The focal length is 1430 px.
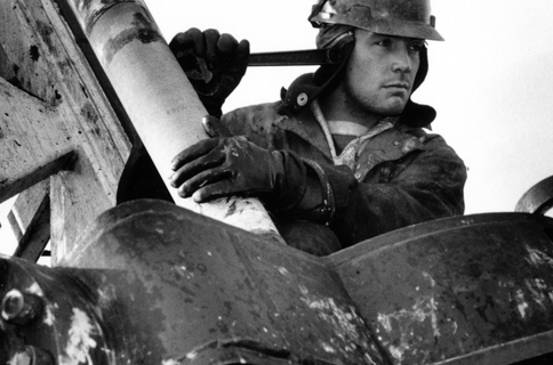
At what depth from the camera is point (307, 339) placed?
3.00 metres

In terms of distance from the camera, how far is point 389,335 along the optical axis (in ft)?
10.6

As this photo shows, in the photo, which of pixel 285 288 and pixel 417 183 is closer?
pixel 285 288

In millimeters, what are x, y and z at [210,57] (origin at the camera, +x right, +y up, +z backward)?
(-235, 449, -5136)

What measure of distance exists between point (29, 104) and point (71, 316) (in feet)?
13.4

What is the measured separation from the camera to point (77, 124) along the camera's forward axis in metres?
6.77

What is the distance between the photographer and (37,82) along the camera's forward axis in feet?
22.9

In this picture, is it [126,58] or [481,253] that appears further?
[126,58]

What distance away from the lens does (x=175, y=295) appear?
9.44 feet

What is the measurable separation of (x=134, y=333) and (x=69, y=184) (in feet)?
13.2

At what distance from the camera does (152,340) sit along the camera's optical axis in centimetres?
282

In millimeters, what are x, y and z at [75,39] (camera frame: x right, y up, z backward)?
(-1003, 719, -7206)

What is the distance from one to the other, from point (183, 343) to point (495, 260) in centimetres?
90

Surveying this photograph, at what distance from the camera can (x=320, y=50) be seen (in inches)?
207

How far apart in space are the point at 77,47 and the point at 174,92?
81.2 inches

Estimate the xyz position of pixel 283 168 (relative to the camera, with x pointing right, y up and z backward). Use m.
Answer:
(0.02, 0.04, -4.04)

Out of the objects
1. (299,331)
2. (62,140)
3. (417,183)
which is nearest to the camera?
(299,331)

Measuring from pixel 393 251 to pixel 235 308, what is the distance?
59 centimetres

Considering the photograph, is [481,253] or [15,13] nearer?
[481,253]

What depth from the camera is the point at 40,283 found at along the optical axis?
2822 millimetres

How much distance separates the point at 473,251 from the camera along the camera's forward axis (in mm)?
3344

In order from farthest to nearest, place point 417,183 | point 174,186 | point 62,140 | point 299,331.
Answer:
point 62,140
point 417,183
point 174,186
point 299,331

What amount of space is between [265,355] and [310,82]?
248 cm
